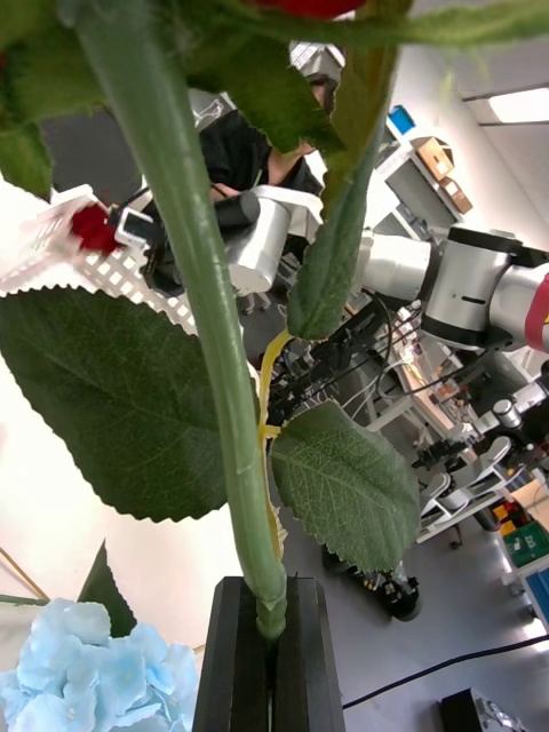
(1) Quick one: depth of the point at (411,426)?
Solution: 493 cm.
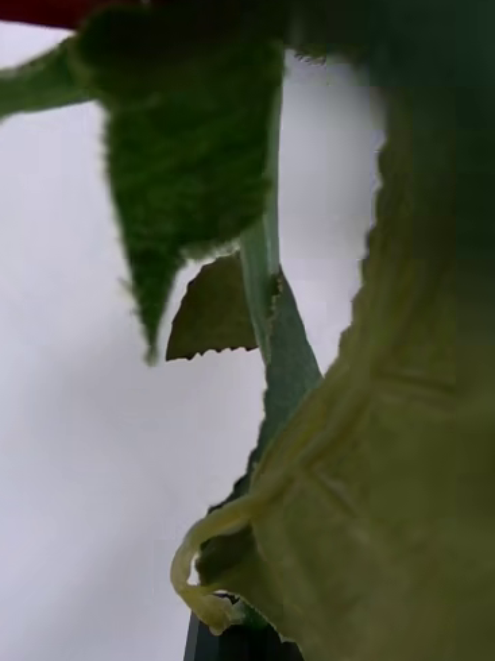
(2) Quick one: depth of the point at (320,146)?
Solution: 49 cm.
